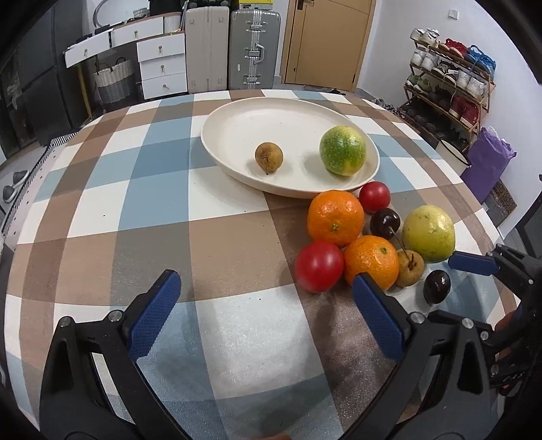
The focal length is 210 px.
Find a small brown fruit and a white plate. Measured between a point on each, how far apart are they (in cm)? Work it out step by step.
Small brown fruit: at (268, 155), depth ≈ 17.8 cm
White plate: at (296, 124), depth ≈ 26.7 cm
Gap in the image plane ≈ 8.2 cm
Depth gap = 26.7 − 17.8 = 8.9 cm
Distance = √(gap in the image plane² + depth gap²) = √(8.2² + 8.9²) = 12.1 cm
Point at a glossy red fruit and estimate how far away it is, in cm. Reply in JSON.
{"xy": [318, 266], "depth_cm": 11.2}
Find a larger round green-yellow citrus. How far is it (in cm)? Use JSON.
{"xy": [343, 152], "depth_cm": 17.4}
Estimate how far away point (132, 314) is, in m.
0.064
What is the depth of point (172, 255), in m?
0.139
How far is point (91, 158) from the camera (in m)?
0.206
